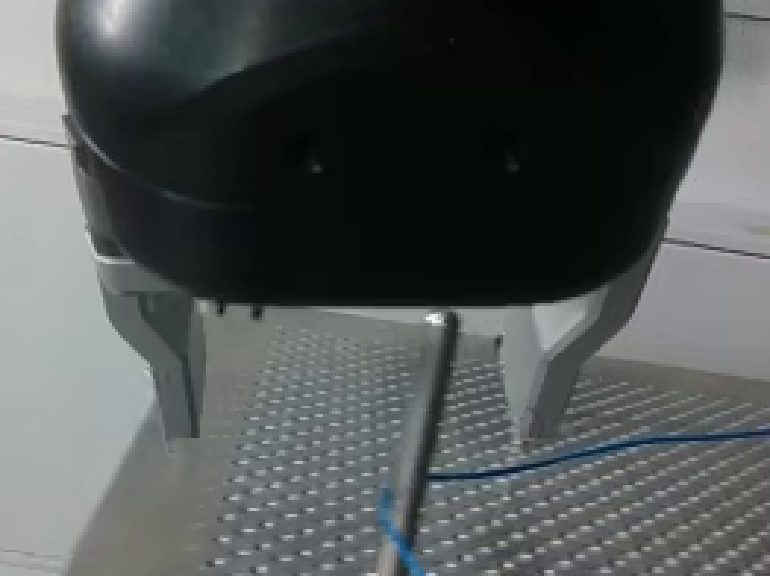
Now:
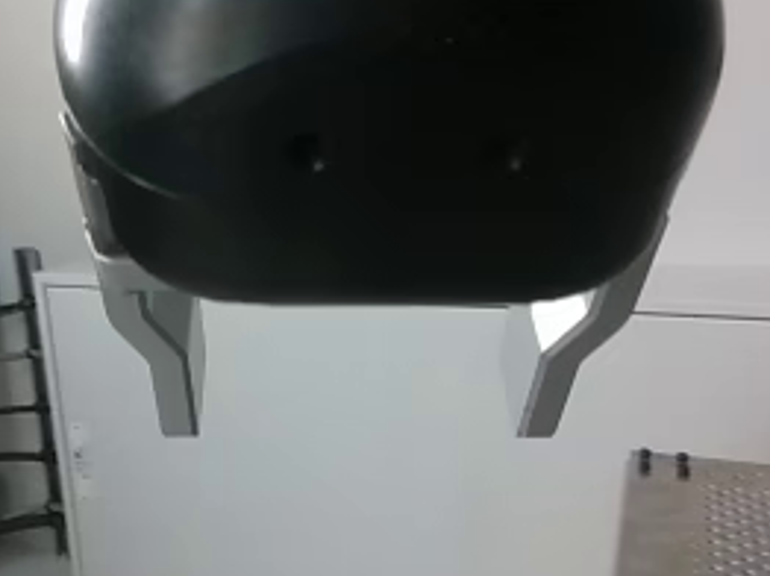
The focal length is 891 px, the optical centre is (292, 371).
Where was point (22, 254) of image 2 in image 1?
out of view
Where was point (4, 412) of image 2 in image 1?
out of view
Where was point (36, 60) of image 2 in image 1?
out of view
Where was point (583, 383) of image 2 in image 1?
hidden
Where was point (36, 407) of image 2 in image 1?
out of view
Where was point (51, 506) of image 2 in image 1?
out of view
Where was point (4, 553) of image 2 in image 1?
out of view
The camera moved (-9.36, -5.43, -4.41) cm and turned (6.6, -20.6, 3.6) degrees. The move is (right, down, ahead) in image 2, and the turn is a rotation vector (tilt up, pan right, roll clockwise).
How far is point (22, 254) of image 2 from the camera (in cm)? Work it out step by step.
Same point in image 1: out of view, so can't triangulate
Depth ≈ 187.1 cm
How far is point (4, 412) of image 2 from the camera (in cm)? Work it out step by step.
Same point in image 1: out of view, so can't triangulate
Depth ≈ 196.3 cm
